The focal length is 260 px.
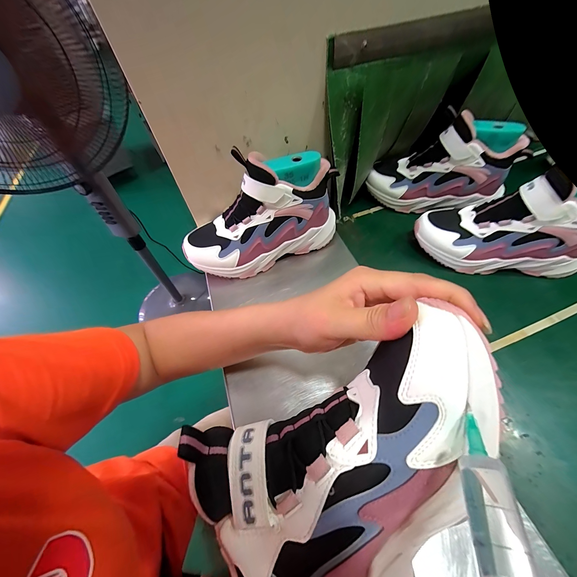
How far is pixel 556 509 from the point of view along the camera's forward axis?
251 millimetres

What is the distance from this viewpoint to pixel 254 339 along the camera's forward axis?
0.238 metres

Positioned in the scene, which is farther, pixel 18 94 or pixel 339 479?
pixel 18 94

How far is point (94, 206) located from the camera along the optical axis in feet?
2.580

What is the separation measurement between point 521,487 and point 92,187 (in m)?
1.034

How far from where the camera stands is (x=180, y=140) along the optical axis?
0.350 meters

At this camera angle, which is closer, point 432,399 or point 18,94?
point 432,399

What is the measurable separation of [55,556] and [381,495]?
193 mm

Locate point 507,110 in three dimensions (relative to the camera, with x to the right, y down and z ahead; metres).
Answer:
(0.377, -0.307, 0.446)

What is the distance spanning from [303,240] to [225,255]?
0.396 ft

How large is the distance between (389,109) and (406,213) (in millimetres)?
187

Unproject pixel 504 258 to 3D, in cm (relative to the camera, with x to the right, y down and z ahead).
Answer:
(32.2, -4.5, 38.8)

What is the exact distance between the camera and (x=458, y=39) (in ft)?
1.108

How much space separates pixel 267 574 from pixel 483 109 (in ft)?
2.128

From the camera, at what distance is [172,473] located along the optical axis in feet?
1.280

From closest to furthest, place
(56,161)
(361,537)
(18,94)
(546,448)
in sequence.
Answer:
(361,537), (546,448), (18,94), (56,161)

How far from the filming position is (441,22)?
0.314 m

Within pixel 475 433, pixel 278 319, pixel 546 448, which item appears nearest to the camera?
pixel 475 433

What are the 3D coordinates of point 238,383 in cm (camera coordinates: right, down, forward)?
(-6.2, 11.8, 32.2)

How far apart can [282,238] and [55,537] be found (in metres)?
0.349

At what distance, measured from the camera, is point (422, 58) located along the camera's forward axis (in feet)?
1.126

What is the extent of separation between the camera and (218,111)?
297 mm
